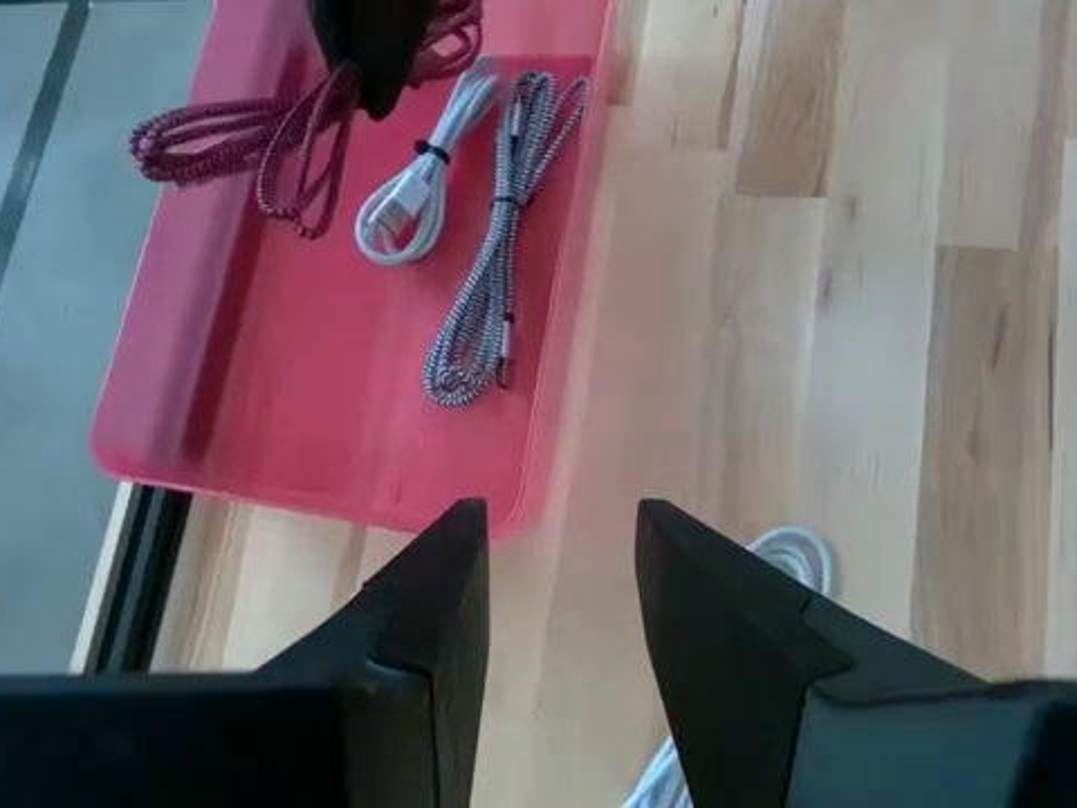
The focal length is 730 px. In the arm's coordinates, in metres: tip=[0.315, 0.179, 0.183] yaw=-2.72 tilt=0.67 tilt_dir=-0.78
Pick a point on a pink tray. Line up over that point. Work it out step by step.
Pink tray: pixel (268, 407)
Spot straight below the gripper: (674, 582)
Offset right in the image ≈ -0.186 m
Offset up in the image ≈ 0.082 m
Image right, in the arm's axes = (cos(yaw), sin(yaw)) = (cos(-2.72), sin(-2.72)) = (-0.912, -0.409)
Image up, in the arm's axes = (-sin(yaw), cos(yaw)) = (0.409, -0.912)
Move = offset right × image right + offset up × image up = -0.186 × (-0.912, -0.409) + 0.082 × (0.409, -0.912) = (0.203, 0.001) m
Target = tip + move = (0.315, 0.179) + (0.203, 0.001) = (0.518, 0.180) m
Distance to move = √(0.203² + 0.001²) = 0.203 m
Lined up before moving (within 0.02 m)? 0.203 ≥ 0.02, so no
